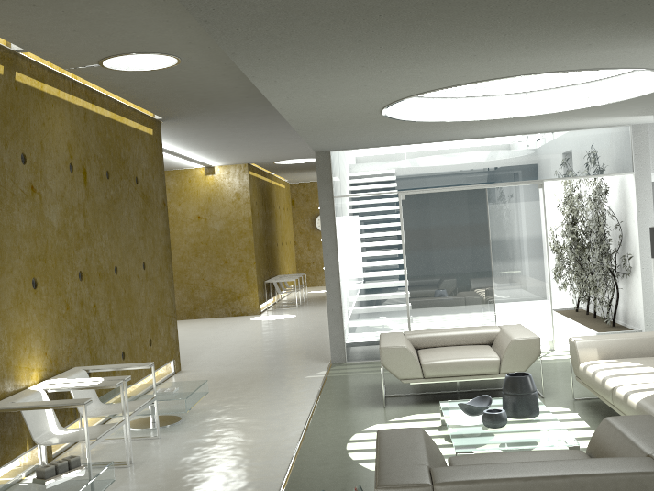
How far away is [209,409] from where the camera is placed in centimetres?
809

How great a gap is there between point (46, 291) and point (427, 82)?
11.5ft

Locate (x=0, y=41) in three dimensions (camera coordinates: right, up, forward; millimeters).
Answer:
(-2510, 1565, 6228)

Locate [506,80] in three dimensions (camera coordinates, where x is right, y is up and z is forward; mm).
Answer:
(1696, 1558, 7735)

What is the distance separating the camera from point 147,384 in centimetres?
805

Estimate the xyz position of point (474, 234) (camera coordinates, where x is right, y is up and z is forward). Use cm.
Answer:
(184, 14, 1018)

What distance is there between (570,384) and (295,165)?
12.1 meters

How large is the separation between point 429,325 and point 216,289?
8329 millimetres

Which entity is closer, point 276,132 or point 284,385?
point 284,385

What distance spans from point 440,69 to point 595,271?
6108 mm

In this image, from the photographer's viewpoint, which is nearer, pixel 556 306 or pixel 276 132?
pixel 276 132

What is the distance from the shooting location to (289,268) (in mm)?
23731

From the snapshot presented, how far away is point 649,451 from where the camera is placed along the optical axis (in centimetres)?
369

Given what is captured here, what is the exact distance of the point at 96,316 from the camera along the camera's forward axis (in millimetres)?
7809

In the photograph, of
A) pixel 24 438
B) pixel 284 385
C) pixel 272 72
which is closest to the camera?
pixel 272 72

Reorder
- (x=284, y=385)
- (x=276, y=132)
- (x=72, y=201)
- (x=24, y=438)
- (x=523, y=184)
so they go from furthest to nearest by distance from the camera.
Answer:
(x=276, y=132)
(x=523, y=184)
(x=284, y=385)
(x=72, y=201)
(x=24, y=438)

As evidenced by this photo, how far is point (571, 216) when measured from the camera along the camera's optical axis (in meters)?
12.1

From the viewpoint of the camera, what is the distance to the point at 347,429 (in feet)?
22.6

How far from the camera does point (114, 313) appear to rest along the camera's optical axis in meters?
8.31

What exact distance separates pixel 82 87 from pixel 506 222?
5.29 metres

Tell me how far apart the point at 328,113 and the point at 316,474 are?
3.08 m

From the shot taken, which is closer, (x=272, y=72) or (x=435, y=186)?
(x=272, y=72)

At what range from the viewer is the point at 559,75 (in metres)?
7.73
